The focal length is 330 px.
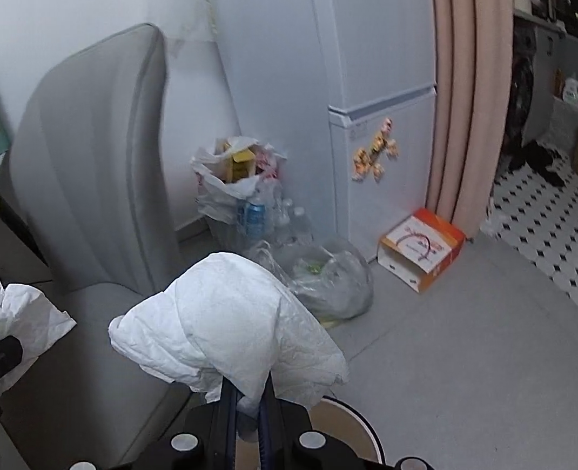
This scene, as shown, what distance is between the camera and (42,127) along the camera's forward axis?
1.550ft

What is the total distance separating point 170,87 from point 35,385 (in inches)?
37.73

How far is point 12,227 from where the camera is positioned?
2.512ft

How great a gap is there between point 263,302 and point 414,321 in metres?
0.966

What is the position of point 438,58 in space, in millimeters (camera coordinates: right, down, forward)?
(476, -563, 856)

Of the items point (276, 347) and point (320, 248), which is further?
point (320, 248)

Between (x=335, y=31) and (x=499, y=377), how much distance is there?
3.285ft

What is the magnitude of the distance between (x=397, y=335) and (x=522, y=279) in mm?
601

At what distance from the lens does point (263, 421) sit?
0.085 m

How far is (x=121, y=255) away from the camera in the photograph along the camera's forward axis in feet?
1.830

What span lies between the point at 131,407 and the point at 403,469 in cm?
49.0

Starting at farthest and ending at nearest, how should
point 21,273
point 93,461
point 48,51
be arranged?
point 21,273, point 48,51, point 93,461

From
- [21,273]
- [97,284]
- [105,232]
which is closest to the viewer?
[105,232]

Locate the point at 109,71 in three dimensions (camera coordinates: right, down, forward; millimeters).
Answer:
(-216, -222, 344)

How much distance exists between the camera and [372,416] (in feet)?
2.499

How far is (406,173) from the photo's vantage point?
102.4cm

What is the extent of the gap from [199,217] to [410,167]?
2.737 feet

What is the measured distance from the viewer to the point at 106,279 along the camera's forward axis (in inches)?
24.48

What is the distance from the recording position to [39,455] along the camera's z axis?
34.1cm

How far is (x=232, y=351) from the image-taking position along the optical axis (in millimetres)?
113

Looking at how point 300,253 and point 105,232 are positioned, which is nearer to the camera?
point 105,232

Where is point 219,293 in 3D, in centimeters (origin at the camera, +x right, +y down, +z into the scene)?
(-2.7, 2.2, 12.4)
